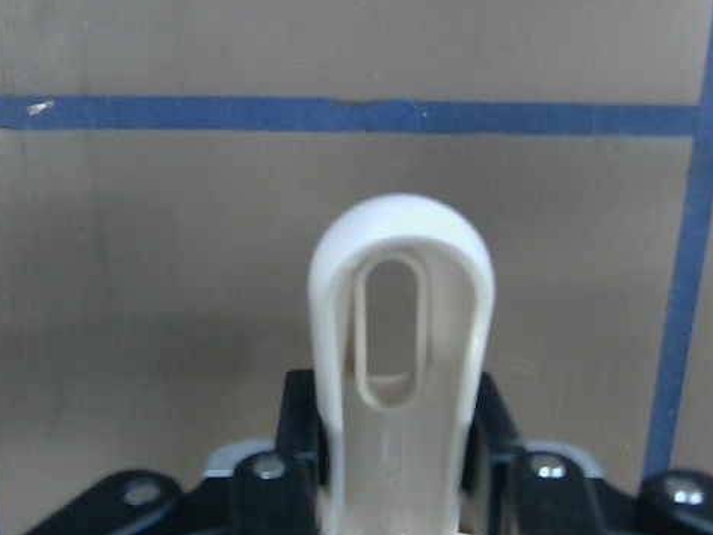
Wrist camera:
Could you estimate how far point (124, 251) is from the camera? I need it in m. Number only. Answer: 0.209
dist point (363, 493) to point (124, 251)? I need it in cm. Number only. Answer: 10.2
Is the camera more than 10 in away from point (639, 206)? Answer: nope
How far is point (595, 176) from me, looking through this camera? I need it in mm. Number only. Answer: 212
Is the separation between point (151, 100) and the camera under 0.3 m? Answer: yep
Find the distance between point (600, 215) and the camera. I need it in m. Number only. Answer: 0.215
